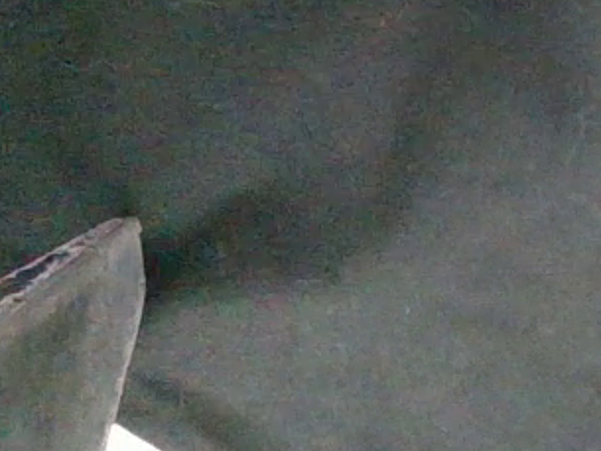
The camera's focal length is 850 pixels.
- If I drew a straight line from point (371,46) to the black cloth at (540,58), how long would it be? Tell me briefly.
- About 1.3 in.
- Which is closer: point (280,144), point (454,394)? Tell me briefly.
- Should be point (280,144).
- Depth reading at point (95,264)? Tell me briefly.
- Roughly 5.2 in from the viewpoint.
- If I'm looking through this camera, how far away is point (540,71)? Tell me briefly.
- Approximately 6.1 in.
